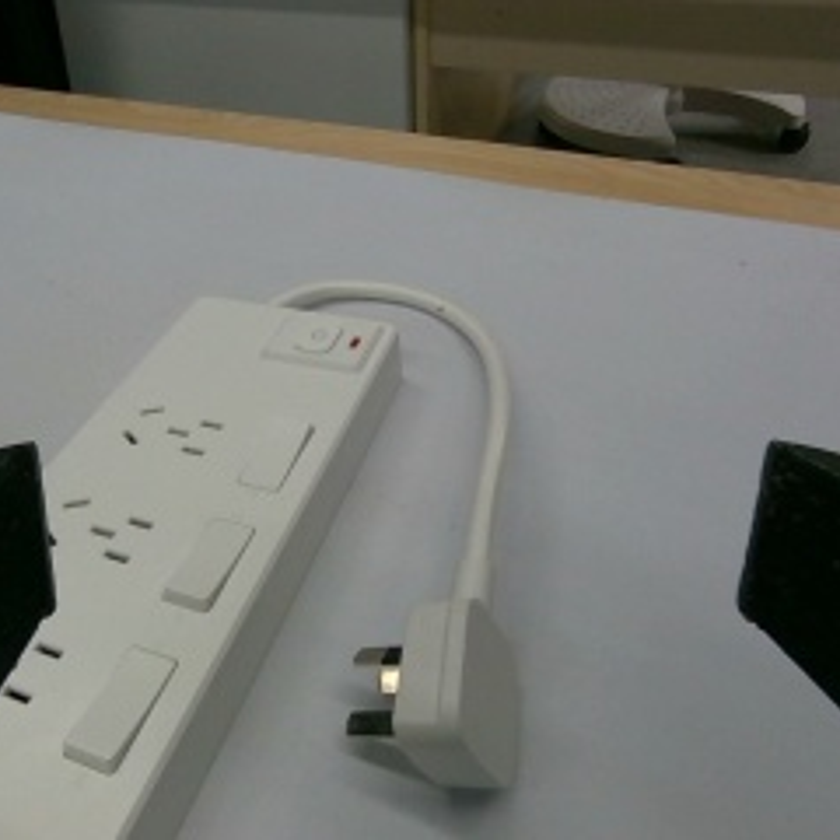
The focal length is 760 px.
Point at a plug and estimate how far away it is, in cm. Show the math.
Position in the image: (446, 677)
Edge pixels: (434, 603), (434, 778)
Apparent size = 778 - 603 = 175 px
Actual size ≈ 3.8 cm
Distance from the camera = focal length * actual size / apparent size = 760 * 3.8 / 175 = 16.5 cm
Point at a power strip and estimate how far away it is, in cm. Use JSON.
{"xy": [197, 481], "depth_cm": 23.0}
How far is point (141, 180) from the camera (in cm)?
45.5
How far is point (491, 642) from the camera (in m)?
0.179
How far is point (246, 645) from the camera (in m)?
0.197
